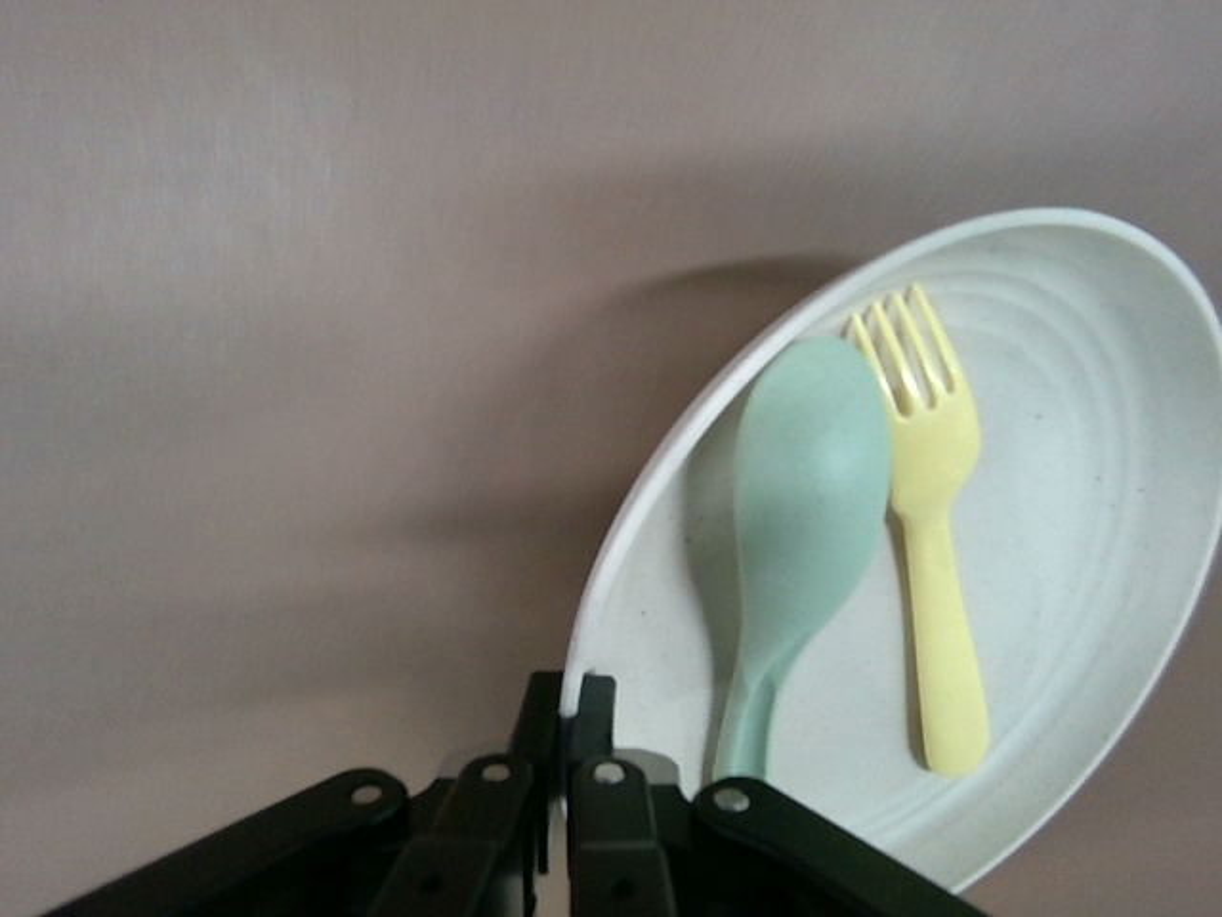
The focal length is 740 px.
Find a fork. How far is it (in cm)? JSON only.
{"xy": [930, 405], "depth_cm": 16.2}
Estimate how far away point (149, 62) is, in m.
0.17
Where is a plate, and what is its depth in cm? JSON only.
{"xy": [1083, 329], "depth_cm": 16.9}
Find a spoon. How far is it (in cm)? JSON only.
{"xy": [812, 449], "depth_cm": 14.9}
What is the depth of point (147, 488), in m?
0.20
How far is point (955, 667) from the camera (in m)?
0.19
